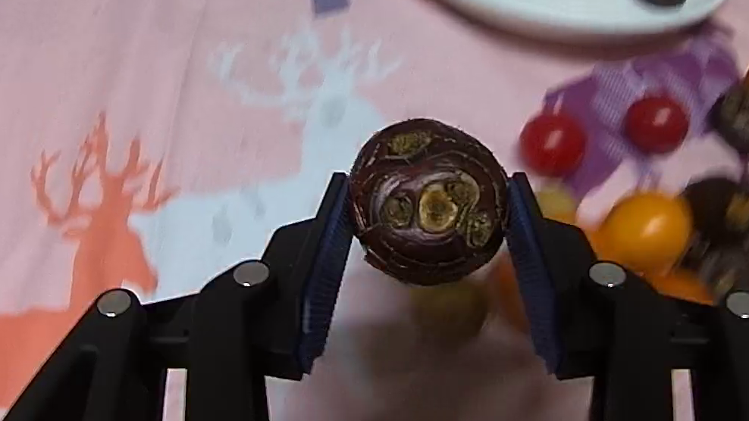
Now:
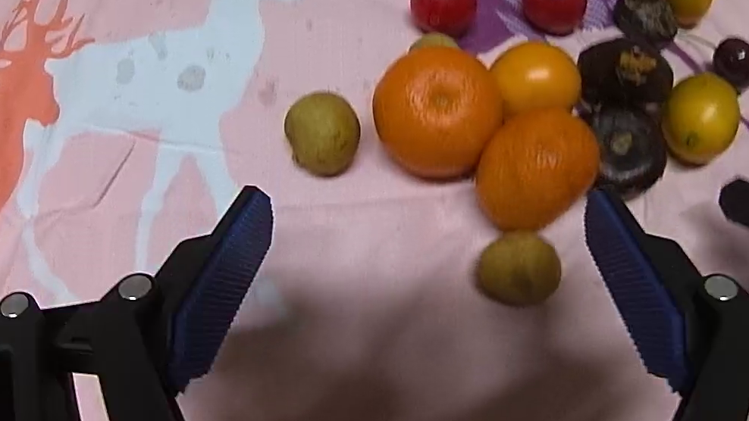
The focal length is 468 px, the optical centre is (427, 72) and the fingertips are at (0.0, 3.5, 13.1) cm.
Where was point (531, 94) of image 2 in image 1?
[648, 251]
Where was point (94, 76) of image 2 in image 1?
[187, 236]
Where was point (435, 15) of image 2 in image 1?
[549, 164]
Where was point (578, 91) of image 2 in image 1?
[689, 238]
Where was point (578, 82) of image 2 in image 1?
[688, 228]
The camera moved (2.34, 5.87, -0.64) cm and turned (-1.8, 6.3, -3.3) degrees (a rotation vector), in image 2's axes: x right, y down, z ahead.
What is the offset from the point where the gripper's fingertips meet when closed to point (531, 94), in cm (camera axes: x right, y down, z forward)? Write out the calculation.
In image 1: (648, 251)
Lens distortion: too large to triangulate
Depth by eye ~ 17.2 cm
Right of the camera = (x - centre x) * depth / focal length = (531 - 427) * 17.2 / 468 = 3.8 cm
Down from the camera = (y - centre y) * depth / focal length = (94 - 72) * 17.2 / 468 = 0.8 cm
From the fingertips = (right, down, depth) - fingertips = (3.8, 0.8, 17.2) - (0.0, 3.5, 13.1) = (3.8, -2.7, 4.1) cm
If I closed now, would that point be between the fingertips? no
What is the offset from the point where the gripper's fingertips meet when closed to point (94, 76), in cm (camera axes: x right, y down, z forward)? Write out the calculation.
In image 1: (187, 236)
Lens distortion: too large to triangulate
Depth by eye ~ 17.5 cm
Right of the camera ~ -15.3 cm
Down from the camera ~ 0.2 cm
From the fingertips = (right, down, depth) - fingertips = (-15.3, 0.2, 17.5) - (0.0, 3.5, 13.1) = (-15.3, -3.3, 4.4) cm
If I closed now, would that point be between the fingertips? no
